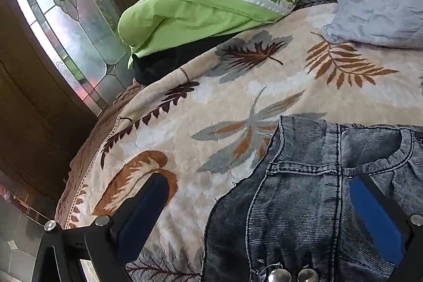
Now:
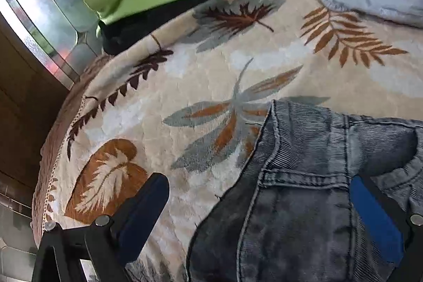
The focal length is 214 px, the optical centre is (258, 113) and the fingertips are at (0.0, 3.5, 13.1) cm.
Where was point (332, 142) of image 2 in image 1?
[327, 143]
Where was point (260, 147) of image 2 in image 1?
[270, 151]
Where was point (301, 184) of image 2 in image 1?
[299, 171]
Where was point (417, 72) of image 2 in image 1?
[406, 87]
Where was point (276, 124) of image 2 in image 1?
[281, 131]
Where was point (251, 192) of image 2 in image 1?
[260, 179]
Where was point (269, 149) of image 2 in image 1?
[276, 149]
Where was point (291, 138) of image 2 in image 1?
[294, 142]
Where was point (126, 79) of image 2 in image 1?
[158, 104]
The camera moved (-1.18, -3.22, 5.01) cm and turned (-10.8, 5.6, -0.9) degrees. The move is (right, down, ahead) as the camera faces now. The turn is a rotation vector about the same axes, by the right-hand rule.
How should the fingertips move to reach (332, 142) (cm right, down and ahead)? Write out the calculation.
In image 1: (327, 143)
Lens distortion: small
Corrected for the turn = (327, 143) rotated by (10.8, -5.6, 0.9) degrees = (304, 103)
Disparity in y = 103 - 142 = -39 px
Pixels from centre = 103 - 113 = -10 px
Depth = (focal length * move down - pixels from centre * move ahead) / disparity = (214 * (-3.22) - (-10) * 5.01) / (-39) = (-689.08 - (-50.1)) / (-39) = -638.98 / (-39) = 16.4 cm
Right of the camera ≈ 6.0 cm
Down from the camera ≈ 2.4 cm
From the fingertips = (right, down, depth) - fingertips = (6.0, 2.4, 16.4) - (0.0, 3.5, 13.1) = (6.0, -1.1, 3.3) cm
Between the fingers? no
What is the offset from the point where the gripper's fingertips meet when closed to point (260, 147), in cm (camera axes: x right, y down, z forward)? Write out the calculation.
In image 1: (270, 151)
Lens distortion: small
Corrected for the turn = (270, 151) rotated by (10.8, -5.6, 0.9) degrees = (249, 110)
Disparity in y = 110 - 147 = -37 px
Pixels from centre = 110 - 113 = -3 px
Depth = (focal length * move down - pixels from centre * move ahead) / disparity = (214 * (-3.22) - (-3) * 5.01) / (-37) = (-689.08 - (-15.03)) / (-37) = -674.05 / (-37) = 18.2 cm
Right of the camera = (x - centre x) * depth / focal length = (260 - 258) * 18.2 / 214 = 0.2 cm
Down from the camera = (y - centre y) * depth / focal length = (147 - 113) * 18.2 / 214 = 2.9 cm
From the fingertips = (right, down, depth) - fingertips = (0.2, 2.9, 18.2) - (0.0, 3.5, 13.1) = (0.2, -0.6, 5.1) cm
Between the fingers? no
